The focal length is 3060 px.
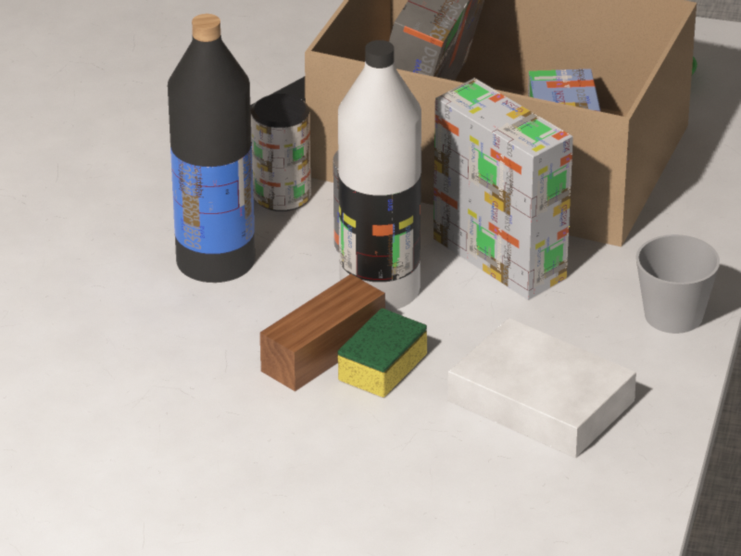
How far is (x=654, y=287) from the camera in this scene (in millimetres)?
3251

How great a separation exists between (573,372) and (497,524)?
21.5 cm

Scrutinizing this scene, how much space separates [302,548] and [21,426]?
0.349 metres

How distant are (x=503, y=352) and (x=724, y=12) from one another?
6.217 ft

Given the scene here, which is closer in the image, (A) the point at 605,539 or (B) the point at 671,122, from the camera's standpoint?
(A) the point at 605,539

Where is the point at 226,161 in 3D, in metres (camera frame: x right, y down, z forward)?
(-0.154, -0.124, 3.272)

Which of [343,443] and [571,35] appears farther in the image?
[571,35]

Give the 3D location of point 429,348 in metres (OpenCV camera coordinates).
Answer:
(0.063, 0.076, 3.269)

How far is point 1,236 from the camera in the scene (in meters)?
3.434

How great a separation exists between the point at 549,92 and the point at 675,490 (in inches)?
24.86

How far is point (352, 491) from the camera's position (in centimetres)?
308.3

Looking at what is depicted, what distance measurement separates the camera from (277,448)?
313.8 centimetres

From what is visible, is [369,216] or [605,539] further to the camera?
[369,216]

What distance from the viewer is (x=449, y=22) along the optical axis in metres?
3.412

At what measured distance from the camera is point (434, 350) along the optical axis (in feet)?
10.718

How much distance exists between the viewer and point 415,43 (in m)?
3.399

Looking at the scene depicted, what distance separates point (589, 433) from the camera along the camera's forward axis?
10.269ft
